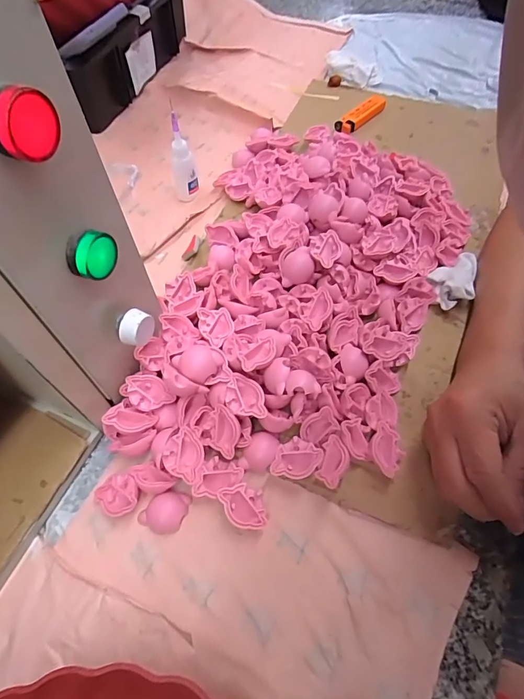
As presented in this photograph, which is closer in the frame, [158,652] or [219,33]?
[158,652]

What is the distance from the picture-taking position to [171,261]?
1.424 feet

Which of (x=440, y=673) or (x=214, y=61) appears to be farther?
(x=214, y=61)

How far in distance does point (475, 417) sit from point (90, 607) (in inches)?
10.81

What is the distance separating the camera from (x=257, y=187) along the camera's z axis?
44.9 centimetres

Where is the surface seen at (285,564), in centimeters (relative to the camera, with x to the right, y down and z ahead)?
(1.6, 14.6, 28.3)

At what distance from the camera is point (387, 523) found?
29.1cm

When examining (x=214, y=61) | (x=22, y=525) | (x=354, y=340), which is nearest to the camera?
(x=22, y=525)

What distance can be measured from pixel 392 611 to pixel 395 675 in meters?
0.033

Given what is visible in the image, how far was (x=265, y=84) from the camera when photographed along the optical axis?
0.601 metres

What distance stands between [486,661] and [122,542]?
0.796 ft

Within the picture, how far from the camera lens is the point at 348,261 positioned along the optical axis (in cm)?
39.1

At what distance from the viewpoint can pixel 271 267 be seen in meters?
0.393

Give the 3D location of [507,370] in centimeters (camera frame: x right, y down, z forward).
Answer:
(17.2, 1.4, 29.2)

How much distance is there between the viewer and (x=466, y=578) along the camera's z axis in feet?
0.894

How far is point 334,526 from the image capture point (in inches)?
11.54

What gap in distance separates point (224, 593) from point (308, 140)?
0.491 m

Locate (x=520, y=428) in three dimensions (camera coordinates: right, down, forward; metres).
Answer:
(0.164, 0.050, 0.265)

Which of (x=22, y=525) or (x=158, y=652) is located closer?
(x=158, y=652)

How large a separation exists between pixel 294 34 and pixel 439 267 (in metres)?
0.558

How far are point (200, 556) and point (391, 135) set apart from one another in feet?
1.728

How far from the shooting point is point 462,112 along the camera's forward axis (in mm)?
557

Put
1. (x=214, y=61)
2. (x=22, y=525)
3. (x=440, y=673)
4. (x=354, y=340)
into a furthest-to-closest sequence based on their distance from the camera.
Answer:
(x=214, y=61) > (x=354, y=340) > (x=22, y=525) > (x=440, y=673)
